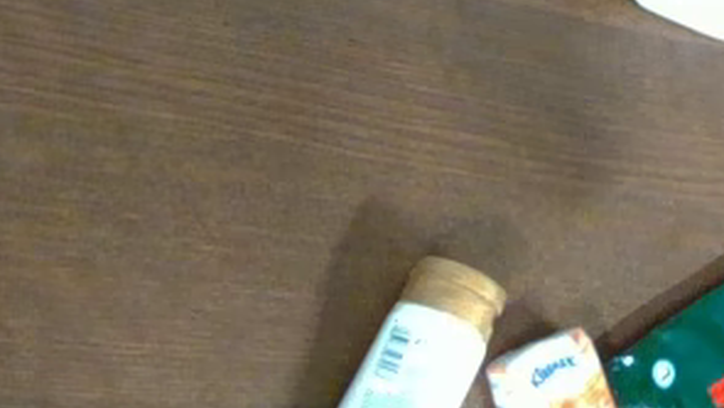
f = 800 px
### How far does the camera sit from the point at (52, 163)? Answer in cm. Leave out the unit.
36.4

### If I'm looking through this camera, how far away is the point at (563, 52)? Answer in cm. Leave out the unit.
47.0

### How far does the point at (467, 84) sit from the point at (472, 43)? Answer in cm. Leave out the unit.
2.5

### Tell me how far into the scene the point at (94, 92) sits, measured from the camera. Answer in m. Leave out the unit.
0.377

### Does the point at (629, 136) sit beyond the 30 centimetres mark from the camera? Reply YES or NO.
YES.

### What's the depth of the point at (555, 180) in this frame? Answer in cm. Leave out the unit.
45.2

